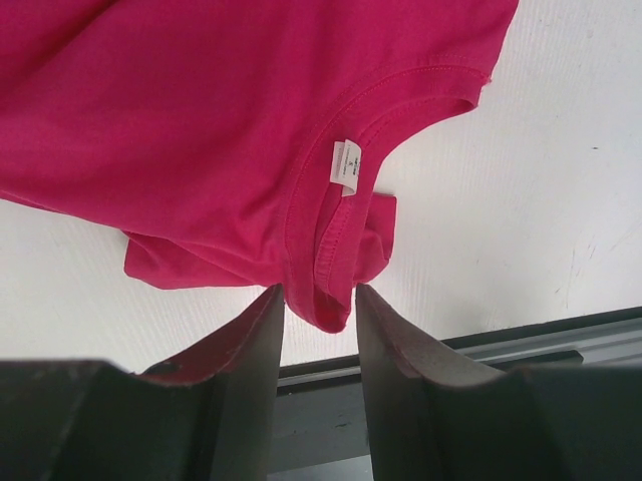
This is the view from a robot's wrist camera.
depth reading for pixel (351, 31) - 207 mm
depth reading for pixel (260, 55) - 206 mm
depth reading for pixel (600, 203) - 321 mm
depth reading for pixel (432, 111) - 246 mm
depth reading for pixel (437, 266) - 327 mm
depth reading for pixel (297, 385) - 374 mm
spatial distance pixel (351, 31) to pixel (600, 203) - 256 mm
